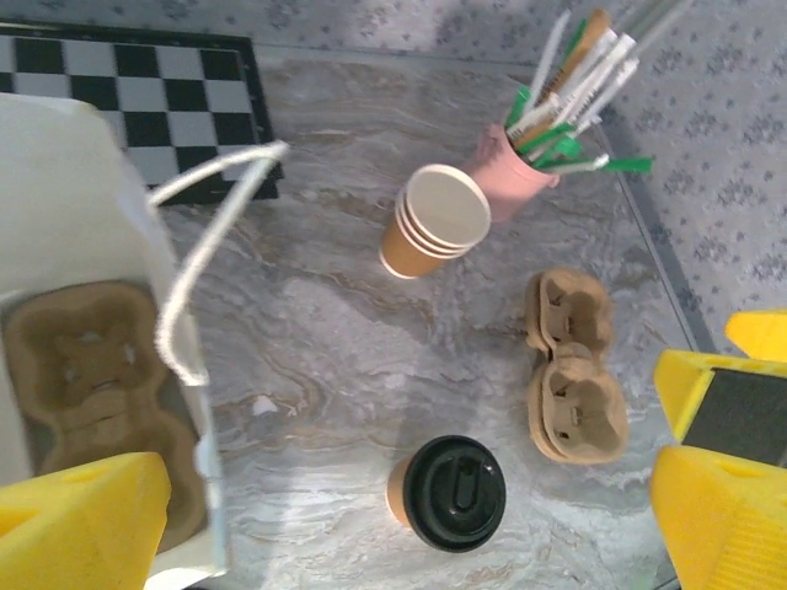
Q: What's the left-right separation from the fingertips to the rough moulded pulp carrier located at (92,370), in inches?
A: left 10.4 inches
Q: How far must the jaws travel forward to reach the level of the rough moulded pulp carrier located at (92,370), in inches?
A: 10.4 inches
